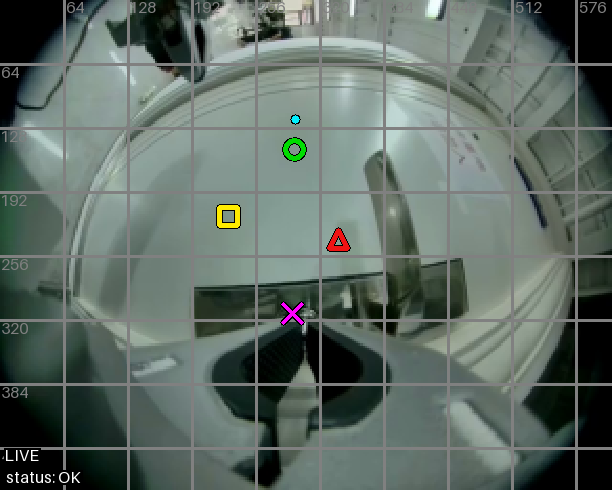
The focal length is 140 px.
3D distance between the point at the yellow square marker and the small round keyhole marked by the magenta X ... 0.136 m
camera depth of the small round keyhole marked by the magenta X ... 0.126 m
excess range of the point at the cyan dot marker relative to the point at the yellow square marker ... 0.045 m
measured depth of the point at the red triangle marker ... 0.149 m
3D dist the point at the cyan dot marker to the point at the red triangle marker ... 0.233 m
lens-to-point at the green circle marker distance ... 0.187 m
